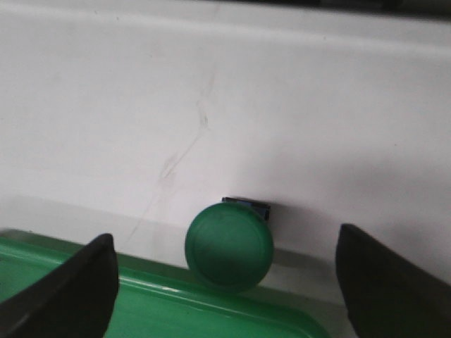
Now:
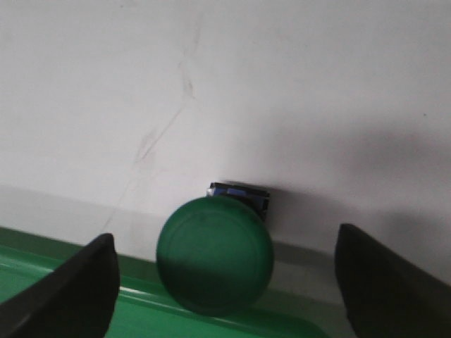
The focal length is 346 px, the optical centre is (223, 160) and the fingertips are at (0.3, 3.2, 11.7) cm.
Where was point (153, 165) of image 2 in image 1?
[174, 183]
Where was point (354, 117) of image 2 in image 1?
[340, 148]
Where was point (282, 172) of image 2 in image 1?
[281, 189]
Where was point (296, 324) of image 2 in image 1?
[292, 312]
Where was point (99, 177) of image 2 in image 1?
[128, 193]
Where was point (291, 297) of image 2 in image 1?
[288, 294]
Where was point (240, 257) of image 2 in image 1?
[248, 247]
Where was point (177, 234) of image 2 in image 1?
[201, 229]
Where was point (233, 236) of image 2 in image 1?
[243, 231]
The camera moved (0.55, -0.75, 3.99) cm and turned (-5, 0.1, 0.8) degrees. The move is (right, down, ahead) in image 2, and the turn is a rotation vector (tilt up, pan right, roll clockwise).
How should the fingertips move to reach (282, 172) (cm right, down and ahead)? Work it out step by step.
Same point in image 1: (281, 189)
Lens distortion: small
Without the rotation = (281, 189) rotated by (5, -0.1, -0.8) degrees = (280, 158)
Disparity in y = 158 - 172 = -14 px
Pixels from centre = 158 - 160 = -2 px
Depth = (focal length * move down - pixels from centre * move ahead) / disparity = (346 * (-0.75) - (-2) * 3.99) / (-14) = (-259.5 - (-7.98)) / (-14) = -251.52 / (-14) = 18.0 cm
Right of the camera = (x - centre x) * depth / focal length = (282 - 223) * 18.0 / 346 = 3.1 cm
Down from the camera = (y - centre y) * depth / focal length = (172 - 160) * 18.0 / 346 = 0.6 cm
Offset = (right, down, depth) - fingertips = (3.1, 0.6, 18.0) - (0.3, 3.2, 11.7) = (2.8, -2.6, 6.3) cm
Is that point where the fingertips would close? no
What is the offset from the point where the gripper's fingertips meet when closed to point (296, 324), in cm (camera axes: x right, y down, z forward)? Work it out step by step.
Same point in image 1: (292, 312)
Lens distortion: small
Without the rotation = (292, 312) rotated by (5, -0.1, -0.8) degrees = (291, 276)
Disparity in y = 276 - 324 = -48 px
Pixels from centre = 276 - 160 = 116 px
Depth = (focal length * move down - pixels from centre * move ahead) / disparity = (346 * (-0.75) - 116 * 3.99) / (-48) = (-259.5 - 462.84) / (-48) = -722.34 / (-48) = 15.0 cm
Right of the camera = (x - centre x) * depth / focal length = (296 - 223) * 15.0 / 346 = 3.2 cm
Down from the camera = (y - centre y) * depth / focal length = (324 - 160) * 15.0 / 346 = 7.1 cm
Offset = (right, down, depth) - fingertips = (3.2, 7.1, 15.0) - (0.3, 3.2, 11.7) = (2.9, 3.9, 3.3) cm
Is that point where the fingertips would close? no
